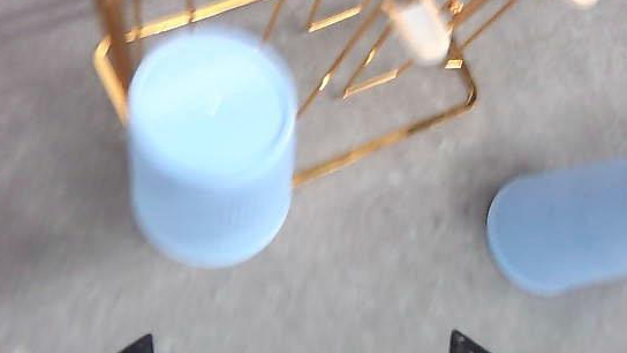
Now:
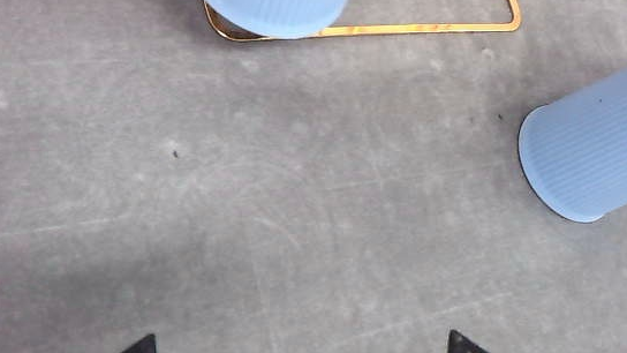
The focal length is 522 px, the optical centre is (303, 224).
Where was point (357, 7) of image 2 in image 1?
[308, 148]
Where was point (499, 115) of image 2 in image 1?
[464, 208]
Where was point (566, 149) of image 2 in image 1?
[526, 248]
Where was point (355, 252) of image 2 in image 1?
out of view
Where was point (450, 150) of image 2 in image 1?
[418, 263]
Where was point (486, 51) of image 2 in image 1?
[444, 143]
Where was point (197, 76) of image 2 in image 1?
[176, 275]
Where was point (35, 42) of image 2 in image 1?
[37, 295]
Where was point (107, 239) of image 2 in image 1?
out of view
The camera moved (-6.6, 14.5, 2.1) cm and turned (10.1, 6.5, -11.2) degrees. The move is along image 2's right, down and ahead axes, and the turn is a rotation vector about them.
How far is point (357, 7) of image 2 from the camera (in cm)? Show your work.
In image 1: (308, 148)
Lens distortion: small
With the camera's turn undone = (308, 148) rotated by (-10.1, -6.5, 11.2) degrees = (255, 237)
Disparity in y = 237 - 7 = 230 px
Pixels from centre = 237 - 224 = 13 px
Depth = (focal length * move down - pixels from centre * move ahead) / disparity = (522 * 14.5 - 13 * 2.1) / 230 = (7569 - 27.3) / 230 = 7541.7 / 230 = 32.8 cm
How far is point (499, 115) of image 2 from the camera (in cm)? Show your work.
In image 1: (464, 208)
Lens distortion: small
With the camera's turn undone = (464, 208) rotated by (-10.1, -6.5, 11.2) degrees = (394, 325)
Disparity in y = 325 - 115 = 210 px
Pixels from centre = 325 - 224 = 101 px
Depth = (focal length * move down - pixels from centre * move ahead) / disparity = (522 * 14.5 - 101 * 2.1) / 210 = (7569 - 212.1) / 210 = 7356.9 / 210 = 35.0 cm
